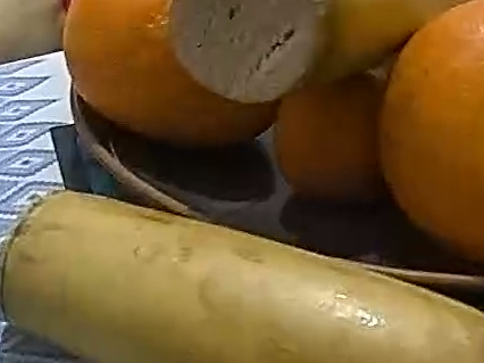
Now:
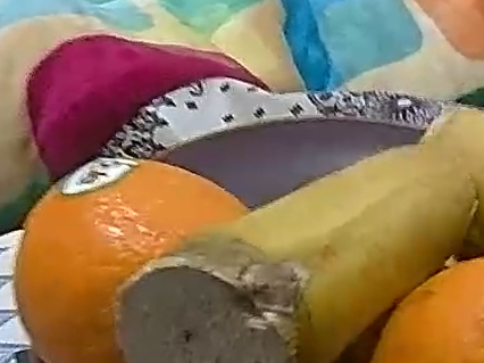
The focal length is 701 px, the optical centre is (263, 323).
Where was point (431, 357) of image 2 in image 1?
[447, 49]
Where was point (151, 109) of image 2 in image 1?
out of view
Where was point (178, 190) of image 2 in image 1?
out of view
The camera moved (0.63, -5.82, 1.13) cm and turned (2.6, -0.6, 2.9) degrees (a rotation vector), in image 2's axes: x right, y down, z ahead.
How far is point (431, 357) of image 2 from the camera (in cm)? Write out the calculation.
In image 1: (447, 49)
Lens distortion: too large to triangulate
Estimated depth ~ 12.4 cm
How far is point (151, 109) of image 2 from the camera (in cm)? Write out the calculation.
In image 1: out of view, so can't triangulate
Estimated depth ~ 37.2 cm
